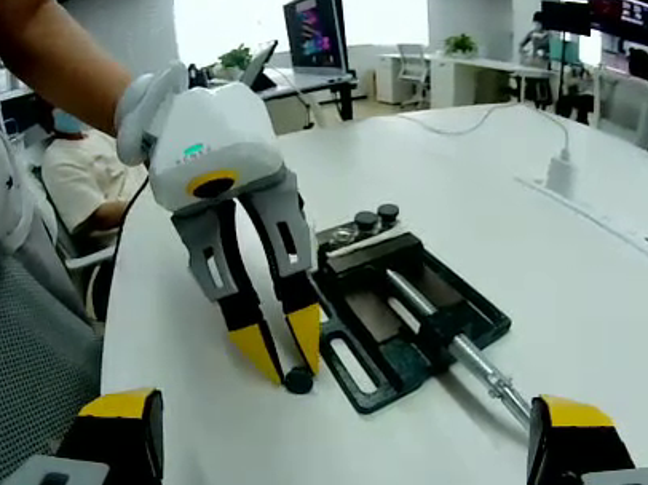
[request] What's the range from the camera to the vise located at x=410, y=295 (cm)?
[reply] Around 22.6 centimeters.
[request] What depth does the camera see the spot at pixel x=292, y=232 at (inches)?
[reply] Around 8.3 inches.
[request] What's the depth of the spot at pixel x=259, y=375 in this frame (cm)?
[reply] Around 22.4 centimeters.
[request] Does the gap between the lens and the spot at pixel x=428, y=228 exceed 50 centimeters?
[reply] No.
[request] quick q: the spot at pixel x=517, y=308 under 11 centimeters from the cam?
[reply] No.
